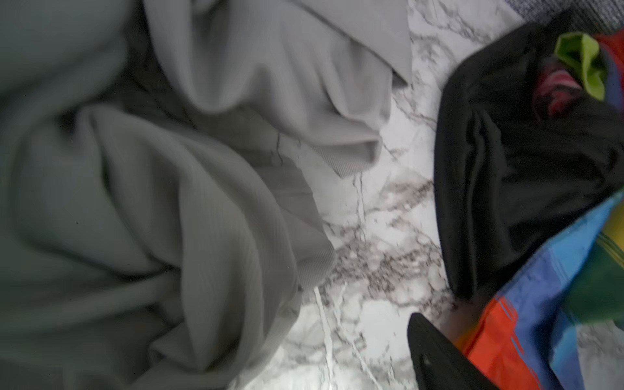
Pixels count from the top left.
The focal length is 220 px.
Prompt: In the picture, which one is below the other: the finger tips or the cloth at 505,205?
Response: the finger tips

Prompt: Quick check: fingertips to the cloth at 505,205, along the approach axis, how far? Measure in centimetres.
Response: 8.6

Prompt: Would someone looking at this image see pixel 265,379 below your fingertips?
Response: yes

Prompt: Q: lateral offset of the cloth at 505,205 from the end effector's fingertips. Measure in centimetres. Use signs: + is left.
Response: -14.5

